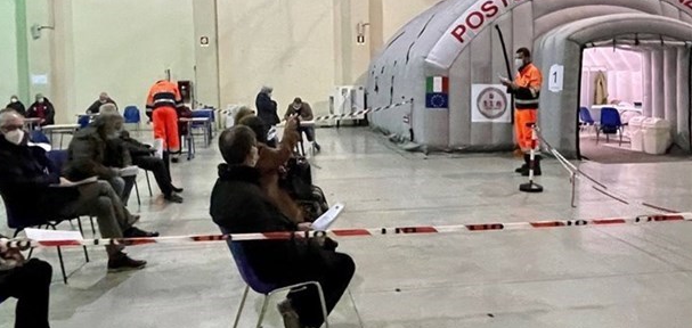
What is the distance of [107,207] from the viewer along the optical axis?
4733mm

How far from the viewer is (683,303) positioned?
397 cm

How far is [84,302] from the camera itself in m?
4.06

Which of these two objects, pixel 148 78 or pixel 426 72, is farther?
pixel 148 78

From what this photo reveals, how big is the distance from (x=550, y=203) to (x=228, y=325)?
438 cm

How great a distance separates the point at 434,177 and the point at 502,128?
3086 millimetres

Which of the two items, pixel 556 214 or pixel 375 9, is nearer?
pixel 556 214

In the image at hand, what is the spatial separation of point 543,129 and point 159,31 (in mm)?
11123

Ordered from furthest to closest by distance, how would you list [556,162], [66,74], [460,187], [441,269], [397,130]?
[66,74] > [397,130] > [556,162] > [460,187] > [441,269]

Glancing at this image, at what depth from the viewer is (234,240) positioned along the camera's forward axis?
9.90 feet

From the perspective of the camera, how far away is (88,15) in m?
18.2

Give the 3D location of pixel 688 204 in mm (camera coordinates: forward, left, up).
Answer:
(7036, -3254, -385)

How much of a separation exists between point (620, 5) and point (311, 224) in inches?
412

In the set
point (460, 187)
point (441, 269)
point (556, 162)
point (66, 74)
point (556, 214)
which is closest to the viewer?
point (441, 269)

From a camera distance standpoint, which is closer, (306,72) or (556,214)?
(556,214)

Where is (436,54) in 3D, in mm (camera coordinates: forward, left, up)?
(11591, -1444, 1774)

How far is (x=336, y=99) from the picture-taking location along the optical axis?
1888 centimetres

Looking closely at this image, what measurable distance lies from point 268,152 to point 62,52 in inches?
619

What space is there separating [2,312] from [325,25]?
53.0 ft

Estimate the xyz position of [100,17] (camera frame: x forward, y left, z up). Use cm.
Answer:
(1819, 639, 382)

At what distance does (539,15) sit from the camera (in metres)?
11.9

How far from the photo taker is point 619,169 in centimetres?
984

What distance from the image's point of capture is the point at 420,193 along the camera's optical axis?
26.1 ft
